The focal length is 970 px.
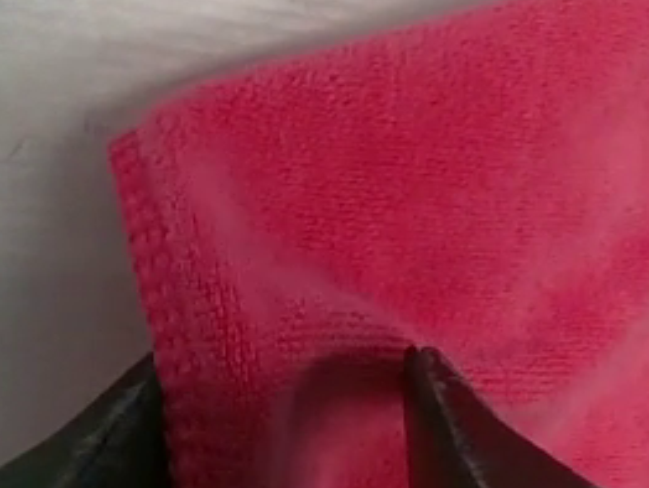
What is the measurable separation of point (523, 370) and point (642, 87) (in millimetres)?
59

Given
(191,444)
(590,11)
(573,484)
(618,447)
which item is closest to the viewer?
(573,484)

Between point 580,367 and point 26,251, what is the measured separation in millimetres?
108

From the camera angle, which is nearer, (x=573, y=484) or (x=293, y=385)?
(x=573, y=484)

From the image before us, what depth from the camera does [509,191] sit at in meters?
0.175

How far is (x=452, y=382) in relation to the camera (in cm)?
12.6

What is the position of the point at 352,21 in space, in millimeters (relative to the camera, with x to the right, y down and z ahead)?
(5, -40, 173)

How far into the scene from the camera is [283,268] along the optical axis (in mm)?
154

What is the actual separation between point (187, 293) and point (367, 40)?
56 millimetres

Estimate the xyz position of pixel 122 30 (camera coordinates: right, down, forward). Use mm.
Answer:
(-33, -35, 156)

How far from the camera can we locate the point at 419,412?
0.416 ft

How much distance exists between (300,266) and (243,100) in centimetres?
2.8

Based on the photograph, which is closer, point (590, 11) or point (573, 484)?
point (573, 484)

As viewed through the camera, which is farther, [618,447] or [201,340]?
[618,447]

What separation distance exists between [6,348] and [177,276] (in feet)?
0.131

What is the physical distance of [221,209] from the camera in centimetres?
14.7

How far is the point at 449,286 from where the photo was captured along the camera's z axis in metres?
0.174

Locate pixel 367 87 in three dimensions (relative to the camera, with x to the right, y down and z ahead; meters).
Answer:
(0.007, -0.026, 0.160)

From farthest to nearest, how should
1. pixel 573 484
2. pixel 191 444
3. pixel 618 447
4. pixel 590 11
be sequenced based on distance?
pixel 618 447 > pixel 590 11 > pixel 191 444 > pixel 573 484

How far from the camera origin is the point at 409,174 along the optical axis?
166 millimetres

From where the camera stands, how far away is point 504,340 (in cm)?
18.2

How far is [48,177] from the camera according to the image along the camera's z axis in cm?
15.6
